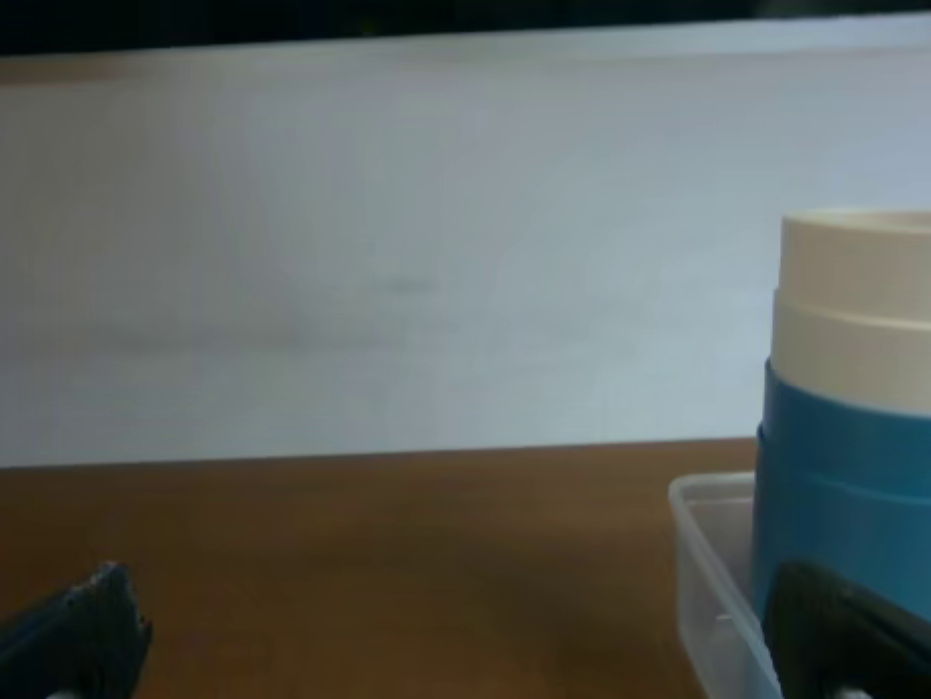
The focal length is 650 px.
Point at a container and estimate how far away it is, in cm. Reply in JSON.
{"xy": [911, 368], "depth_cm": 21.4}
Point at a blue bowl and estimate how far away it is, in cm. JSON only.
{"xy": [893, 452], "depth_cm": 22.3}
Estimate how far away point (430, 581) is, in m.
0.454
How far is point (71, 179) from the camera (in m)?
0.572
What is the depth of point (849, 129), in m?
0.566
